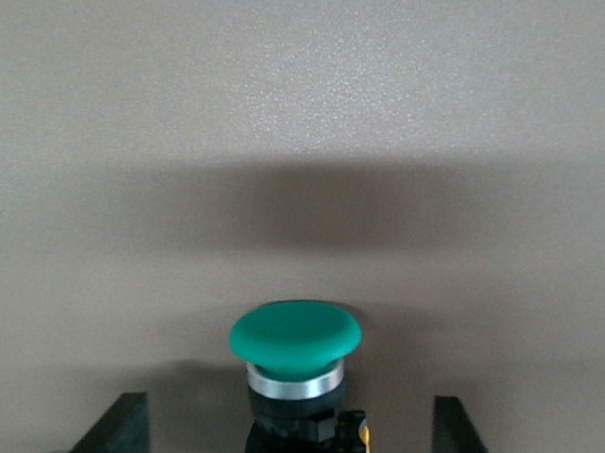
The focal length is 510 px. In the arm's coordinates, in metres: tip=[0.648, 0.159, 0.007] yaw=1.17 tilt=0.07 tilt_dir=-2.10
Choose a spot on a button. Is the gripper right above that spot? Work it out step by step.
Button: pixel (295, 414)
Going straight down, the gripper lands at: (295, 411)
Gap right in the image ≈ 0.002 m
Gap up in the image ≈ 0.007 m
Image right, in the arm's axes = (cos(yaw), sin(yaw)) = (cos(1.17), sin(1.17)) = (0.390, 0.921)
Image up, in the arm's axes = (-sin(yaw), cos(yaw)) = (-0.921, 0.390)
Move = gap right × image right + gap up × image up = 0.002 × (0.390, 0.921) + 0.007 × (-0.921, 0.390) = (-0.006, 0.005) m
Target = tip + move = (0.648, 0.159) + (-0.006, 0.005) = (0.642, 0.164) m
Distance to move = √((-0.006)² + 0.005²) = 0.008 m
Lined up (within 0.02 m)? 0.008 < 0.02, so yes
